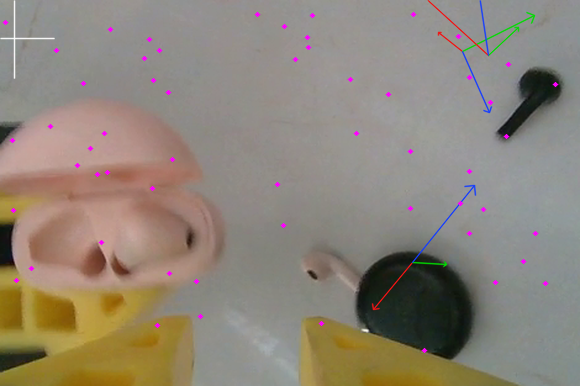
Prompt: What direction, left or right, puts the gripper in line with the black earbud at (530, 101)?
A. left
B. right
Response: B

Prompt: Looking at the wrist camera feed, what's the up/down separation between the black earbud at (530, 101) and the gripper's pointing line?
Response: up 6 mm

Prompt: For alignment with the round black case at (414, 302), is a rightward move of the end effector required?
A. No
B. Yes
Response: B

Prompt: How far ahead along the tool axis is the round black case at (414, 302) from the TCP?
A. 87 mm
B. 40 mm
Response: A

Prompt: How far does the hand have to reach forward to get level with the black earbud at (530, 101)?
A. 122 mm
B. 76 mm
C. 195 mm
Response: A

